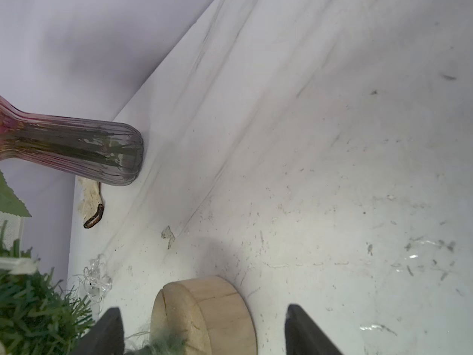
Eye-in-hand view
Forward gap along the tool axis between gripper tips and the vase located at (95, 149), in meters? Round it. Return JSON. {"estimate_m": 0.30}
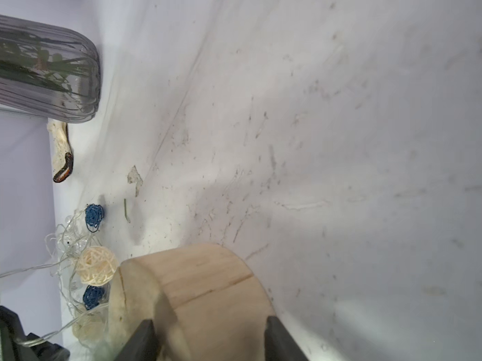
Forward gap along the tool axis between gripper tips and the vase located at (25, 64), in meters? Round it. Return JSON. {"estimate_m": 0.21}
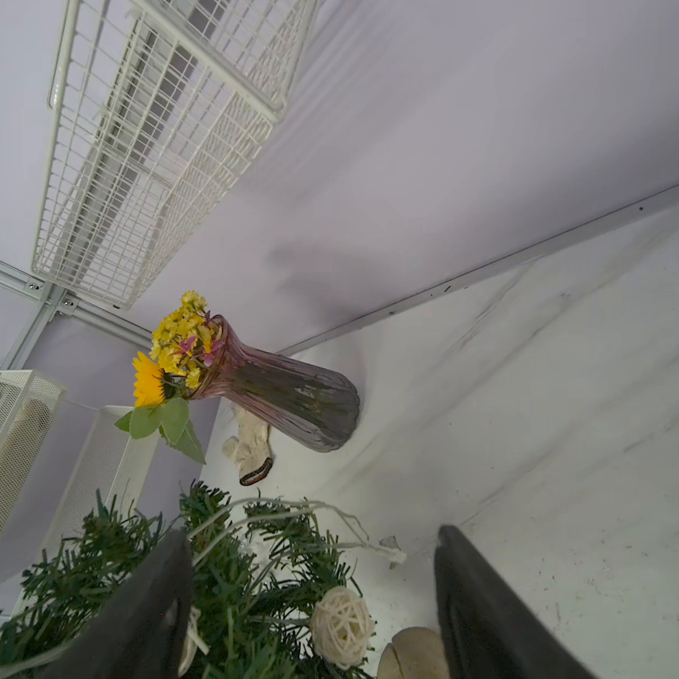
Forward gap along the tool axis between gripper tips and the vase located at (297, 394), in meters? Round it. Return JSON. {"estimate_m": 0.32}
